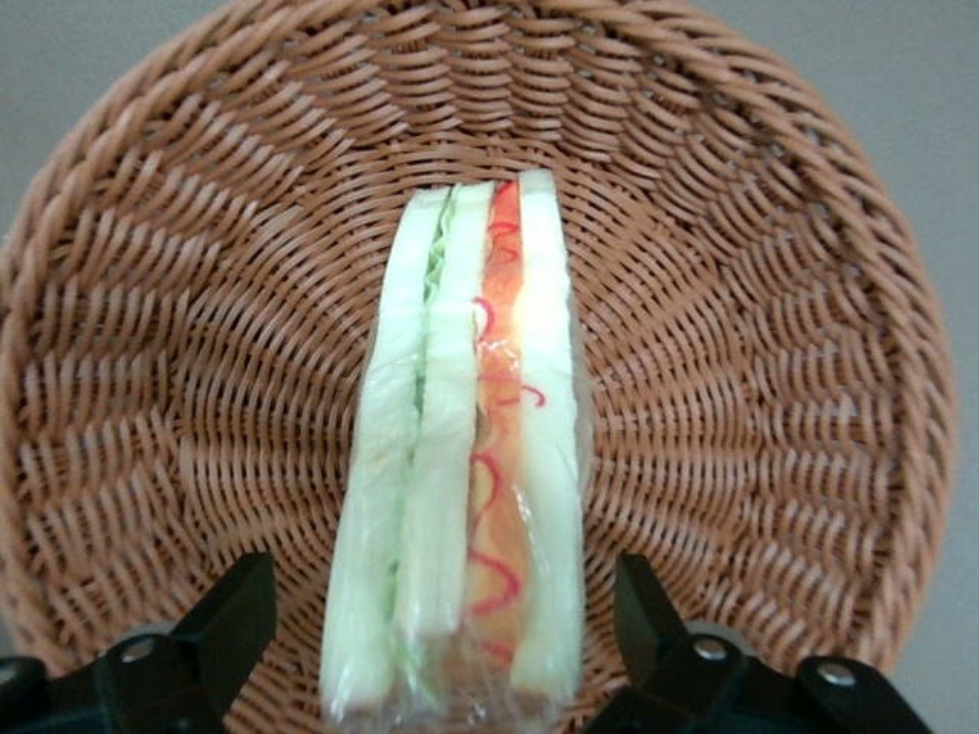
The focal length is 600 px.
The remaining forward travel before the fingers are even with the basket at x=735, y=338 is 60 millimetres.
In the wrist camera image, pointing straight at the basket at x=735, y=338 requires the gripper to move up.
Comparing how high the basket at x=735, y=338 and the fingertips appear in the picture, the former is higher.
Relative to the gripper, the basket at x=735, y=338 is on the right.
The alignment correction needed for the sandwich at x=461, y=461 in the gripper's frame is 5 millimetres right and 42 millimetres up.
